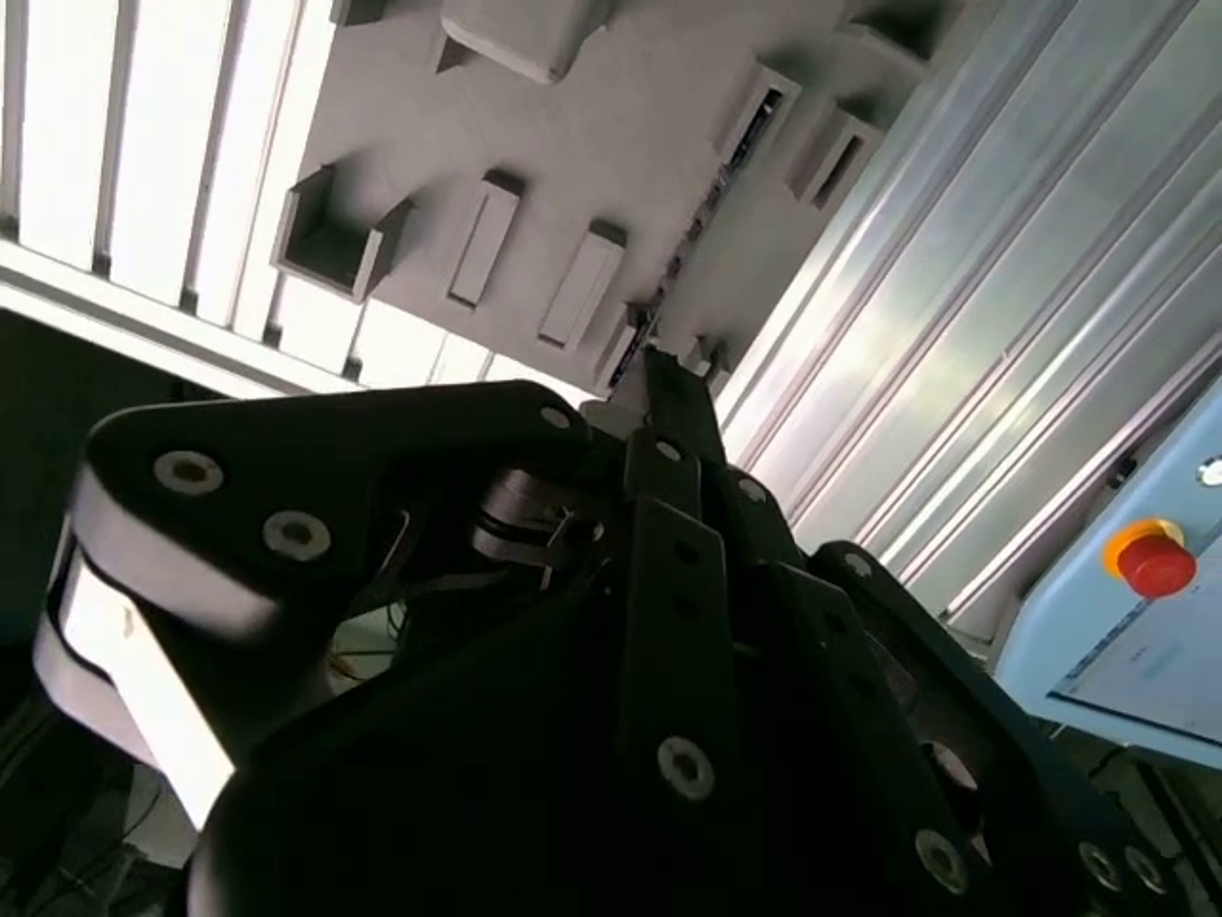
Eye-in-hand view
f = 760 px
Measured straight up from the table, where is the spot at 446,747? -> approximately 28.6 centimeters
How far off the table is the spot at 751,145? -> approximately 2.7 centimeters
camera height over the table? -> approximately 32.7 centimeters
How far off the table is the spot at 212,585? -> approximately 27.7 centimeters
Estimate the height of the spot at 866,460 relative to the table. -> approximately 0.0 centimeters
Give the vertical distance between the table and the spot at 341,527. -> approximately 26.6 centimeters
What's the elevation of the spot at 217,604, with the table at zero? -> approximately 27.7 centimeters
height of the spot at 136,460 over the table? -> approximately 26.7 centimeters
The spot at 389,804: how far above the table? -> approximately 29.3 centimeters
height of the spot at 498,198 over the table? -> approximately 1.6 centimeters
